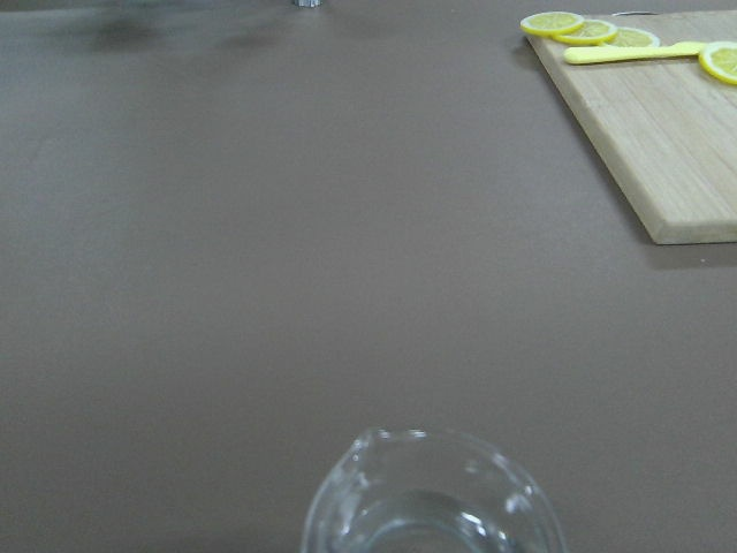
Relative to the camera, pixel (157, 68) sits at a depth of twenty inches.
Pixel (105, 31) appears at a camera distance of twenty-three inches.
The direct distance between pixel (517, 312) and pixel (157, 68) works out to seventeen inches.
